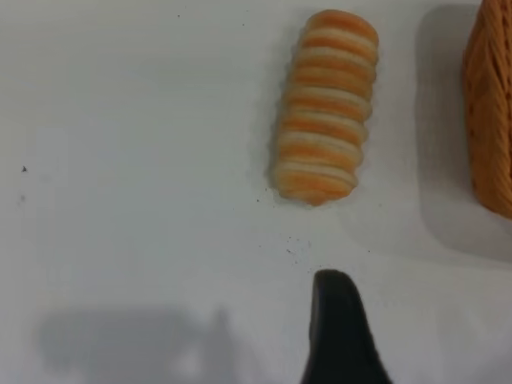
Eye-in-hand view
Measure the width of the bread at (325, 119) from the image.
0.066 m
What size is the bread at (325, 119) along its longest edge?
0.147 m
